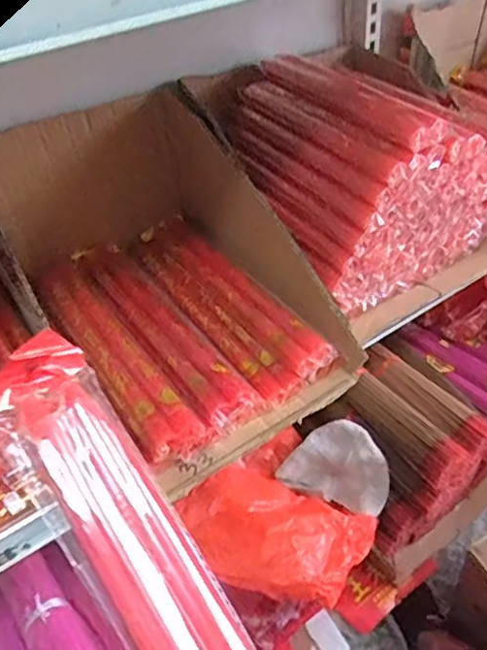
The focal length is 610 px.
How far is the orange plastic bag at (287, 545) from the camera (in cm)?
88.4
